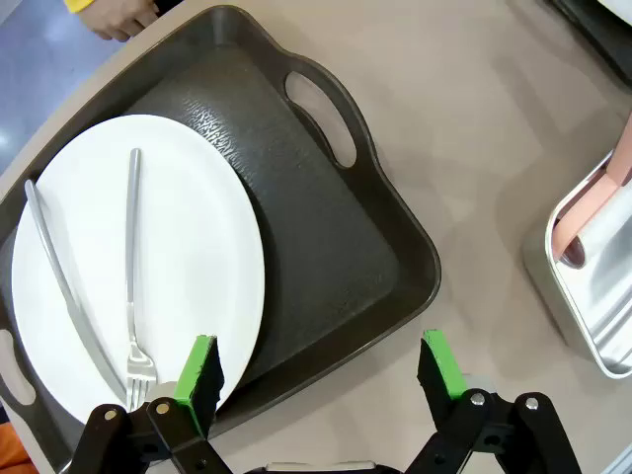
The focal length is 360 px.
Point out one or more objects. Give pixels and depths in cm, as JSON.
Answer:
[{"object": "silver knife", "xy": [64, 286], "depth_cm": 24.4}, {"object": "smooth round white plate", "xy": [187, 248], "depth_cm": 23.7}]

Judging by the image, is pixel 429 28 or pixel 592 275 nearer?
pixel 592 275

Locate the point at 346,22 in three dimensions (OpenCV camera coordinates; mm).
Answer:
(26, -183, 260)

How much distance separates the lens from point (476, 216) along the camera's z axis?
0.232 metres

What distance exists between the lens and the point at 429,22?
0.252m

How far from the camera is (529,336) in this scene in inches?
8.58

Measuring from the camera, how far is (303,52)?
261 mm

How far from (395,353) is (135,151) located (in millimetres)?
241

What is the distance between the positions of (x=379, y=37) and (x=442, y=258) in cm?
18.2

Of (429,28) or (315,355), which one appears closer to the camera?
(315,355)

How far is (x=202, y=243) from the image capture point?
234 millimetres

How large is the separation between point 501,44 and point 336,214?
0.206m

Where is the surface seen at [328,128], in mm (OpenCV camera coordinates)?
(10, -82, 251)

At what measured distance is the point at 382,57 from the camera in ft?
0.828

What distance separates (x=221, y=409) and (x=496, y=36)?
36.6cm

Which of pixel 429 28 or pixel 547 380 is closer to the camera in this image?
pixel 547 380

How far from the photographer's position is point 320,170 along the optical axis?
9.68 inches

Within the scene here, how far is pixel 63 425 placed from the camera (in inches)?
9.91
